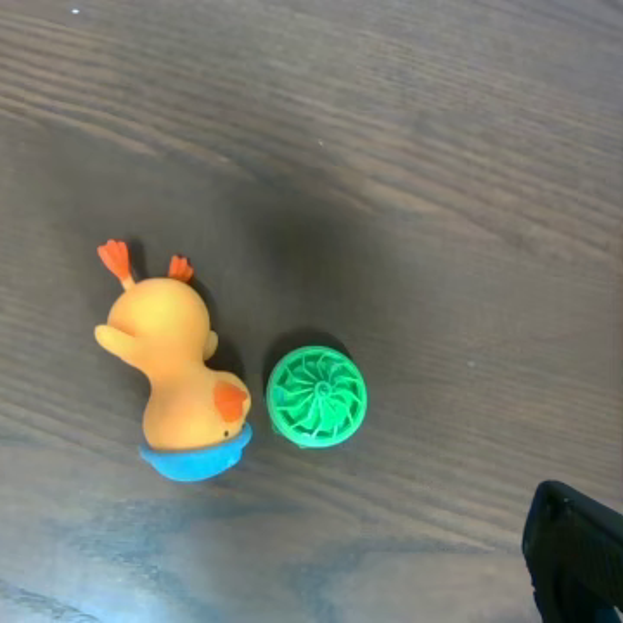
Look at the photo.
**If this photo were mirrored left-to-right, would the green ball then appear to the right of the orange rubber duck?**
no

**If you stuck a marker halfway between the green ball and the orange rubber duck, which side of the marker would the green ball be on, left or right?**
right

